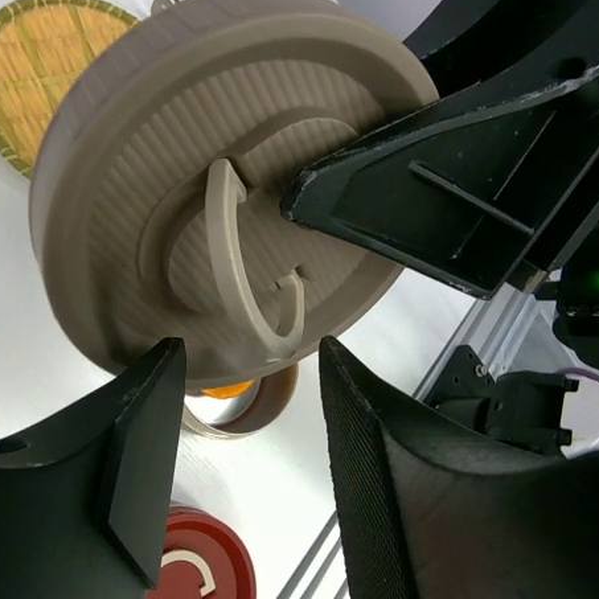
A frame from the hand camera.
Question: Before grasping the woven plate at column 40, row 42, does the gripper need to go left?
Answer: Yes.

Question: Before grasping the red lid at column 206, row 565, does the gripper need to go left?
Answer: Yes.

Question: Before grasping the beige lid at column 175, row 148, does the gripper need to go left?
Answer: Yes.

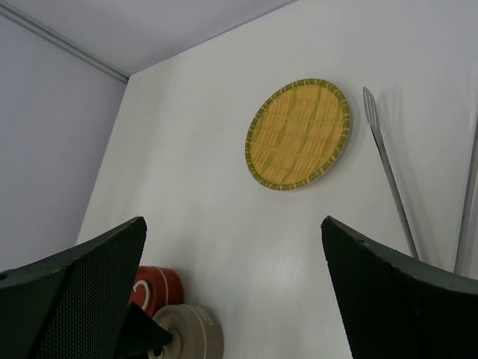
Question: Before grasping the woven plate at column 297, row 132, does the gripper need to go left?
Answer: No.

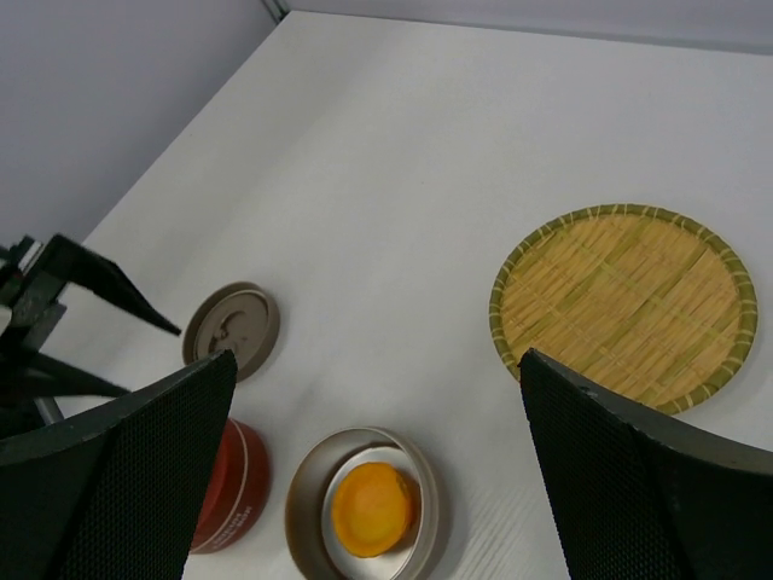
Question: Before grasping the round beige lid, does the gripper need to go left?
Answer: Yes.

